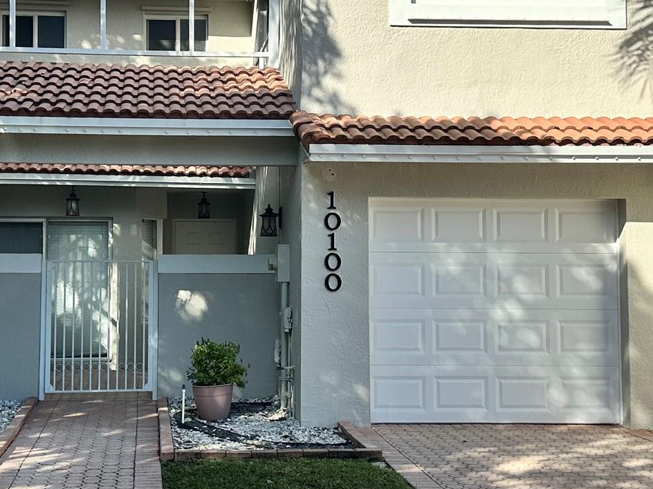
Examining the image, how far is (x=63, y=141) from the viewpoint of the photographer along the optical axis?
11432 mm

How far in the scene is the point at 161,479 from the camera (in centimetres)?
835

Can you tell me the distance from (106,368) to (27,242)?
3.10 meters

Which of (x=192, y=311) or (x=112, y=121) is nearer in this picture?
(x=112, y=121)

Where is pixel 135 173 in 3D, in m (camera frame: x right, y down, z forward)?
(-3.21, -1.19, 16.06)

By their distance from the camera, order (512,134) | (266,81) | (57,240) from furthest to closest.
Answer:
1. (57,240)
2. (266,81)
3. (512,134)

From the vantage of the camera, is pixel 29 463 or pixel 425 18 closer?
pixel 29 463

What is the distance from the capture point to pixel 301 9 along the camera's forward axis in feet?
36.3

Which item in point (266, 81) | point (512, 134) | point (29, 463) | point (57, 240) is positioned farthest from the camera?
point (57, 240)

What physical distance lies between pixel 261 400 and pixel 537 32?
5.91 meters

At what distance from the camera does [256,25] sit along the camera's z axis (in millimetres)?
16611

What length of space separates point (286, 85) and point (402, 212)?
2454 mm

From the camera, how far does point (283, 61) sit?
12924 mm

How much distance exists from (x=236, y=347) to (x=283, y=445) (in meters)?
2.30

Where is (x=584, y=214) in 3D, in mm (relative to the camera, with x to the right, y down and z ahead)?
(3021, -360, 11701)

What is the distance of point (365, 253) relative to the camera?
11.1m

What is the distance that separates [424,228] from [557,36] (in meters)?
2.71

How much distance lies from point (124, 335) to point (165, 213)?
3343mm

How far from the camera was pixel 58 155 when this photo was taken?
37.5 feet

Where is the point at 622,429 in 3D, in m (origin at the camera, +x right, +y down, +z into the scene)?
(3.35, 2.11, 11.44)

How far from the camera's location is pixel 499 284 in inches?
454

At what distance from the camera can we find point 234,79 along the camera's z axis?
12.8 metres

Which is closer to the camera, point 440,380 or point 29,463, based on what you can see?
point 29,463
